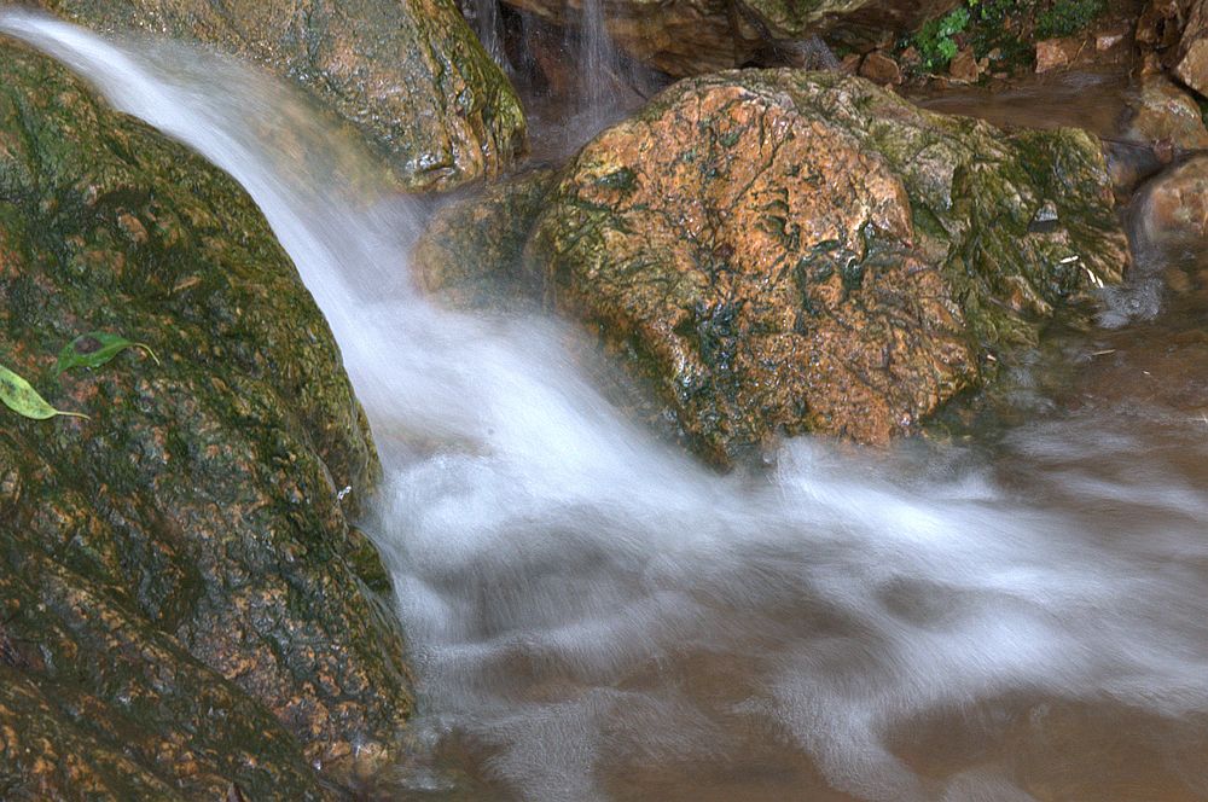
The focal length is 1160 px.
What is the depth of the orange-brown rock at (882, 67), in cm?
854.7
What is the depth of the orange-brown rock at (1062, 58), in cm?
838.3
